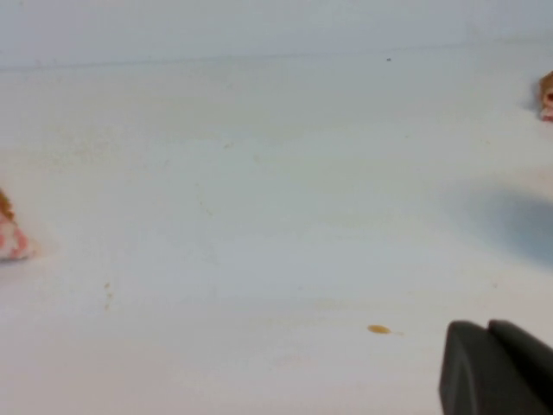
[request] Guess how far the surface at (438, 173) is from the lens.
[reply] 389 mm
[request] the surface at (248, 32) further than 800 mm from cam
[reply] no
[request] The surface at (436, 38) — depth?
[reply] 541 mm
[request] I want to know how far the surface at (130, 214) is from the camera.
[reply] 351 mm
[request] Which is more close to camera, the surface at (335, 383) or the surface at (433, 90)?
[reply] the surface at (335, 383)
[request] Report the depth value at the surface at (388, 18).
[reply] 519 mm
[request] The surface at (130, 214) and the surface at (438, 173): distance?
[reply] 224 mm
